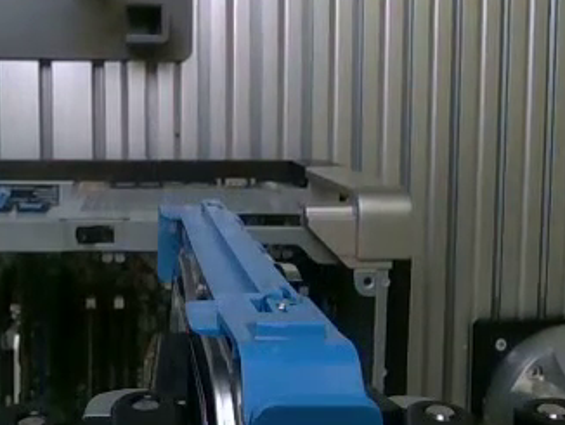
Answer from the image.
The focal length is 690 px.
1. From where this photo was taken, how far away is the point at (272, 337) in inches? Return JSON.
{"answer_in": 4.9}
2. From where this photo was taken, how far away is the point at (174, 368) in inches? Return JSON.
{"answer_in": 5.1}
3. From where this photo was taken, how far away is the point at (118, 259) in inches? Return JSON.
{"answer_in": 19.3}
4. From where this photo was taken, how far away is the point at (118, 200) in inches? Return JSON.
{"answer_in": 15.7}
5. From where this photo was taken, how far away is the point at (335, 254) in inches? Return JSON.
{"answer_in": 14.8}
